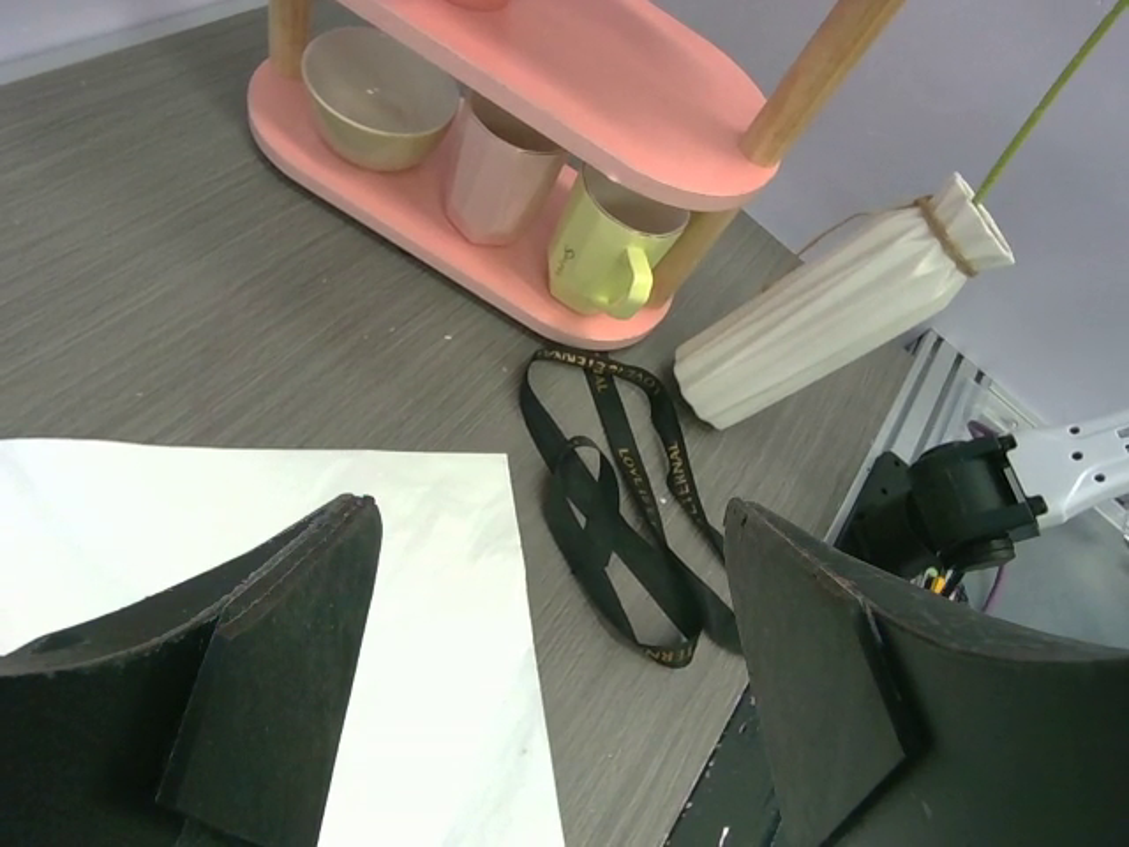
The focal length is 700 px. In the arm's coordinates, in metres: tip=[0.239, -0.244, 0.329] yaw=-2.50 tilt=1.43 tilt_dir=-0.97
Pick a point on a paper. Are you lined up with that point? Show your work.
Paper: at (445, 763)
Spot straight below the gripper: (382, 721)
Gap right in the picture ≈ 0.039 m
Gap up in the picture ≈ -0.021 m
Picture right, in the arm's axes = (cos(yaw), sin(yaw)) = (cos(-2.50), sin(-2.50)) = (-0.801, -0.598)
Picture up, in the arm's axes = (-sin(yaw), cos(yaw)) = (0.598, -0.801)
Move = gap right · picture right + gap up · picture up = 0.039 · (-0.801, -0.598) + (-0.021) · (0.598, -0.801) = (-0.044, -0.007) m
Target = tip + move = (0.239, -0.244) + (-0.044, -0.007) = (0.195, -0.251) m
Length of the move = √((-0.044)² + (-0.007)²) = 0.045 m
Lined up (within 0.02 m)? 0.045 ≥ 0.02, so no
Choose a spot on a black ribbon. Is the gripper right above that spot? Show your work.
Black ribbon: at (688, 600)
Spot straight below the gripper: (382, 721)
Gap right in the picture ≈ 0.206 m
Gap up in the picture ≈ 0.090 m
Picture right, in the arm's axes = (cos(yaw), sin(yaw)) = (cos(-2.50), sin(-2.50)) = (-0.801, -0.598)
Picture up, in the arm's axes = (-sin(yaw), cos(yaw)) = (0.598, -0.801)
Move = gap right · picture right + gap up · picture up = 0.206 · (-0.801, -0.598) + 0.090 · (0.598, -0.801) = (-0.111, -0.195) m
Target = tip + move = (0.239, -0.244) + (-0.111, -0.195) = (0.128, -0.439) m
Length of the move = √((-0.111)² + (-0.195)²) = 0.224 m
Lined up (within 0.02 m)? 0.224 ≥ 0.02, so no
